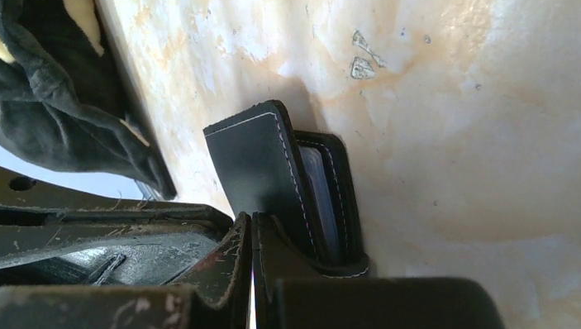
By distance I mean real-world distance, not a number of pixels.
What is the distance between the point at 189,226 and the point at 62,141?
38.9 centimetres

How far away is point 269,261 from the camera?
91 millimetres

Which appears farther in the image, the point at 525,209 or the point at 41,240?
the point at 41,240

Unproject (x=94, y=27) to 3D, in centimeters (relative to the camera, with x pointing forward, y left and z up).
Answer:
(38.2, 21.8, 15.2)

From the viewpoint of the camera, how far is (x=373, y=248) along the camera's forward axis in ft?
0.373

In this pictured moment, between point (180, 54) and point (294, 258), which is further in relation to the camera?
point (180, 54)

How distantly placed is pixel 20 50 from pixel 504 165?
416 millimetres

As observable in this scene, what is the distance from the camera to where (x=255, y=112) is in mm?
120

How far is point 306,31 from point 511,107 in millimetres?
56

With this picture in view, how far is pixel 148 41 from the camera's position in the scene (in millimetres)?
236

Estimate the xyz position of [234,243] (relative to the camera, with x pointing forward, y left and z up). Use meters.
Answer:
(0.103, 0.017, -0.023)

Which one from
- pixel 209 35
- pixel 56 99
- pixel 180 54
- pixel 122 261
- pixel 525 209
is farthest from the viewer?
pixel 56 99

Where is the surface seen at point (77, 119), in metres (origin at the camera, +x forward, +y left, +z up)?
(0.388, 0.242, 0.051)

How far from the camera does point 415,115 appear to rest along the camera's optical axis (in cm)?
8.0

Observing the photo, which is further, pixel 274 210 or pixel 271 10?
pixel 274 210

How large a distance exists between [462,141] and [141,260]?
0.342ft

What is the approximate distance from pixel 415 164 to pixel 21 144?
47.8cm

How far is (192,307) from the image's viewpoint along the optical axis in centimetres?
3.5

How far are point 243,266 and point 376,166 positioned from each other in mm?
44

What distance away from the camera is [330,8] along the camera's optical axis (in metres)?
0.088

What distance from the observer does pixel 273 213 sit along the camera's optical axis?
13.2 cm

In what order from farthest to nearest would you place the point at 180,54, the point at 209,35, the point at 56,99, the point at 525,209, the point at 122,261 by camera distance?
the point at 56,99, the point at 180,54, the point at 209,35, the point at 122,261, the point at 525,209

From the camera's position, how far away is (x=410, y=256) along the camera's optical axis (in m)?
0.100
